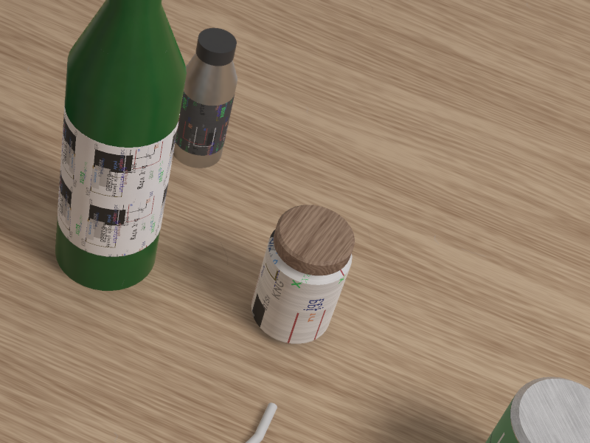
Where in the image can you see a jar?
[302,274]

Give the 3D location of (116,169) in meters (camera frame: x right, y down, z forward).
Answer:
(-0.117, -0.034, 0.729)

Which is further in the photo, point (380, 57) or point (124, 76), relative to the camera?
point (380, 57)

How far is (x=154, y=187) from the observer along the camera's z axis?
0.759 metres

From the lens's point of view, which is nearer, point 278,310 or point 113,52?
point 113,52

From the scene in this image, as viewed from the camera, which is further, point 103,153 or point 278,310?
point 278,310

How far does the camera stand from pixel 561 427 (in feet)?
2.250

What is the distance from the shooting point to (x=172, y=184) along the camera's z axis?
0.908 meters

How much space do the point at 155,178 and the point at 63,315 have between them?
0.131m

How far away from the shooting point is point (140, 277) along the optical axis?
32.74 inches

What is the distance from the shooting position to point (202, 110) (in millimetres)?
879

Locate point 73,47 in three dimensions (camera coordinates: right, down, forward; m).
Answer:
(-0.141, -0.110, 0.705)

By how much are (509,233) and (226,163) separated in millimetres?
248

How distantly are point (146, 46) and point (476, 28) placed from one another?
0.548m

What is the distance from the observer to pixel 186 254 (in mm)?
862

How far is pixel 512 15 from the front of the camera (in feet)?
3.829

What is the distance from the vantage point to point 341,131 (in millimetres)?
993

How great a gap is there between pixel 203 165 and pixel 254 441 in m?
0.264
